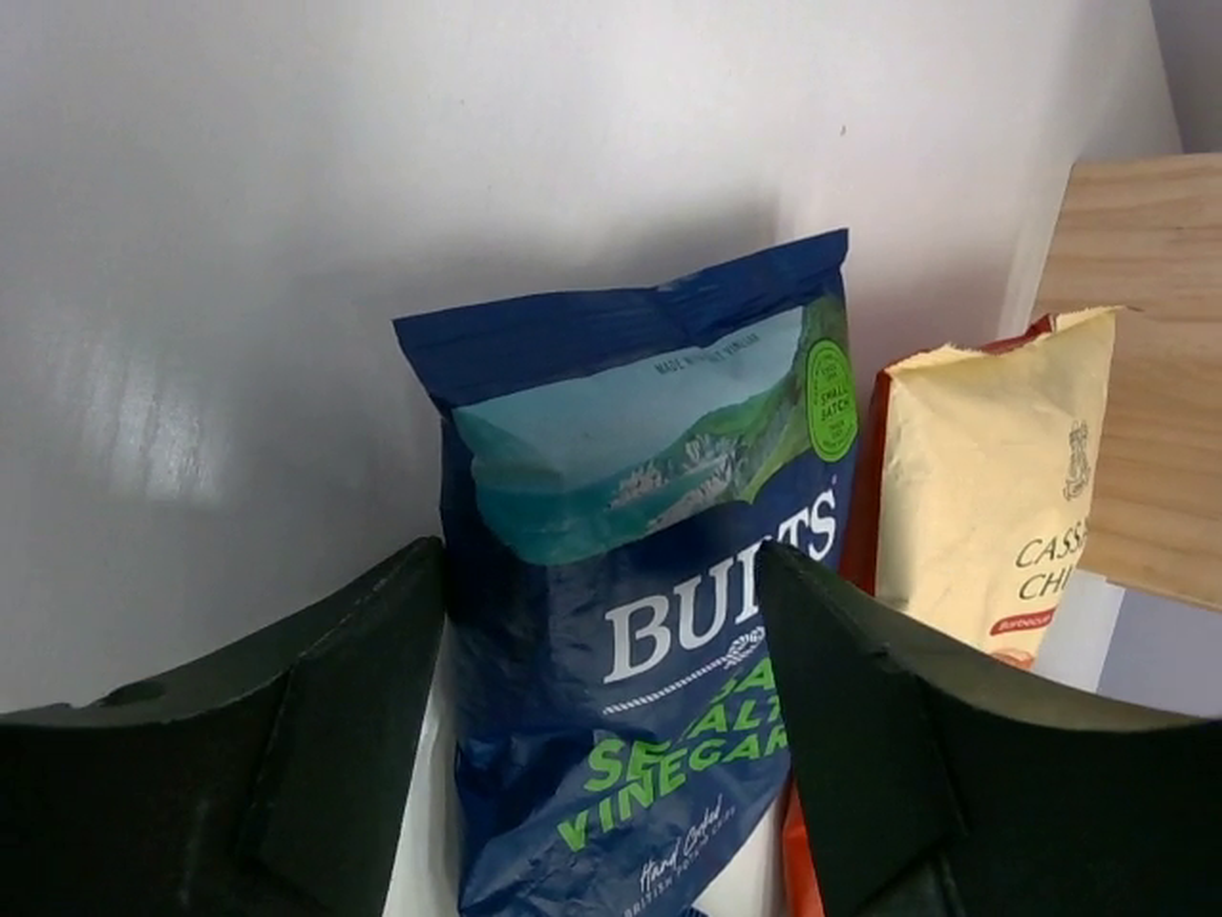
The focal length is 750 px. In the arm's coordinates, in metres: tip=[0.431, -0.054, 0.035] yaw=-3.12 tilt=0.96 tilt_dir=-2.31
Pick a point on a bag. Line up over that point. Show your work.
Bag: pixel (638, 434)
Going straight down, the gripper lands at: (604, 562)
Offset right in the picture: about -0.002 m
Offset up in the picture: about 0.027 m
Picture right, in the arm's axes = (cos(yaw), sin(yaw)) = (cos(-3.12), sin(-3.12)) = (-1.000, -0.022)
Picture up, in the arm's axes = (-sin(yaw), cos(yaw)) = (0.022, -1.000)
Move = offset right * picture right + offset up * picture up = -0.002 * (-1.000, -0.022) + 0.027 * (0.022, -1.000) = (0.003, -0.027) m
Target = tip + move = (0.431, -0.054) + (0.003, -0.027) = (0.434, -0.081) m
Length of the move = sqrt(0.003^2 + (-0.027)^2) = 0.027 m
Lined up already (within 0.02 m)? 0.027 >= 0.02, so no
